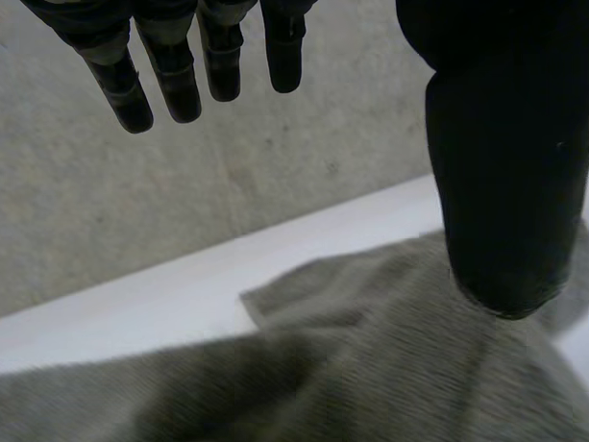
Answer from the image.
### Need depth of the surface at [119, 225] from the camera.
Roughly 61.1 cm.

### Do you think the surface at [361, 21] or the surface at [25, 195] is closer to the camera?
The surface at [25, 195].

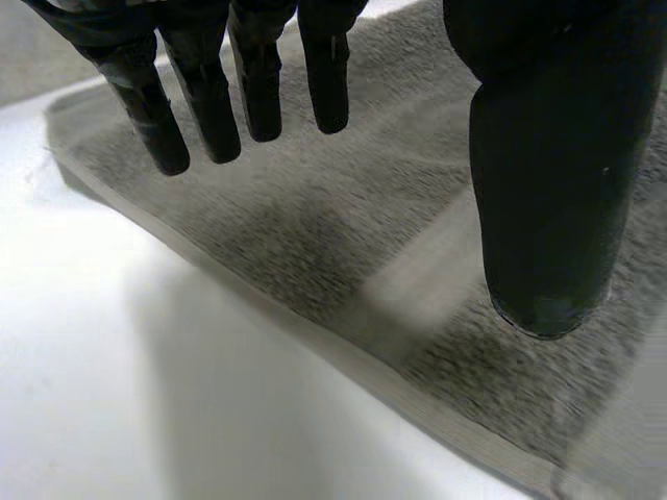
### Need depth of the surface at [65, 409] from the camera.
Roughly 14.5 cm.

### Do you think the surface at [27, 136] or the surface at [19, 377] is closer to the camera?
The surface at [19, 377].

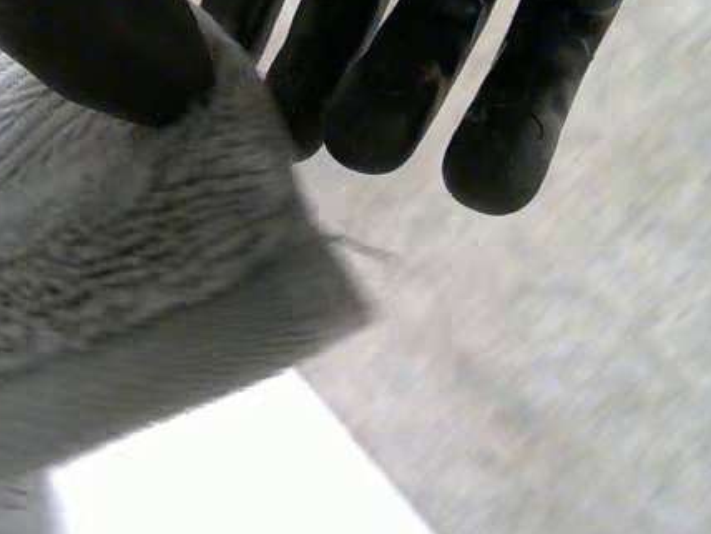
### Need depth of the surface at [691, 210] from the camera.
Roughly 60.7 cm.

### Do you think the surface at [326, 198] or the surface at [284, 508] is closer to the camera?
The surface at [284, 508].

